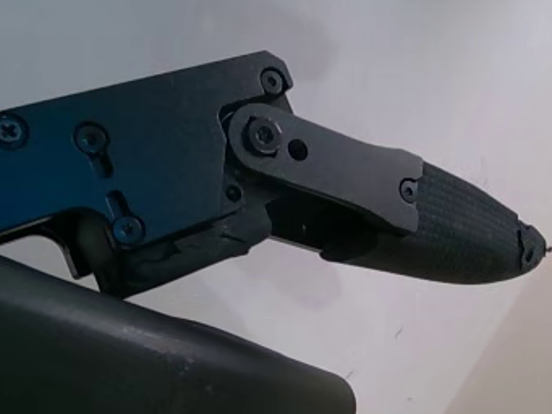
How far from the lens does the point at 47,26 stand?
0.493 feet

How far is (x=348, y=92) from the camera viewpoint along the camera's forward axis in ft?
0.78

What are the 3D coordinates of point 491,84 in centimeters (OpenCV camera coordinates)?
(10.9, -6.2, 31.6)

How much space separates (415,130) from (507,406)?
0.34 metres

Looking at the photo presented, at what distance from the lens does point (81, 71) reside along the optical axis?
15.9 cm

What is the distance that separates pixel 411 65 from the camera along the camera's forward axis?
0.861 feet

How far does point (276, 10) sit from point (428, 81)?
0.331ft

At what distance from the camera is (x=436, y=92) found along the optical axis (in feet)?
0.93

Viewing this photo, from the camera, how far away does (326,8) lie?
21.5 centimetres

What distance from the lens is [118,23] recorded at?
0.535 ft

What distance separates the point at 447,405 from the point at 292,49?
1.074 ft

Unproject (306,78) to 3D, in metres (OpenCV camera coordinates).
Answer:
(0.011, -0.044, 0.218)

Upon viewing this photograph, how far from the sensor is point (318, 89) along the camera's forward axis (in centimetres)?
22.4

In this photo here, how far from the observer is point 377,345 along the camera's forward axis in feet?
1.11

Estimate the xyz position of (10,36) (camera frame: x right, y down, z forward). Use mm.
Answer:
(-59, -38, 145)
